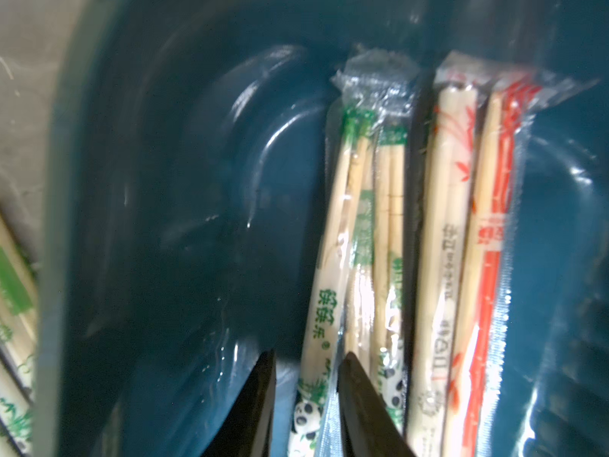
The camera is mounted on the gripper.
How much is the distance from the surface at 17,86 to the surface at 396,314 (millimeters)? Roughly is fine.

165

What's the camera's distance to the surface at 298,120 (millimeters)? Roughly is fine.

95

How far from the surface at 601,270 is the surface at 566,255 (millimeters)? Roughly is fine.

13

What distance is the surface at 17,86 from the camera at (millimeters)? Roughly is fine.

96

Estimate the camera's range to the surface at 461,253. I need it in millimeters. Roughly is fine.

91

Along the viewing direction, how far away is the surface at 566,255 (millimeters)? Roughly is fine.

102

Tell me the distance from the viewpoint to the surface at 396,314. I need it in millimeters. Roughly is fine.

93

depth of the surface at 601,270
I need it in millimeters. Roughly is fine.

101

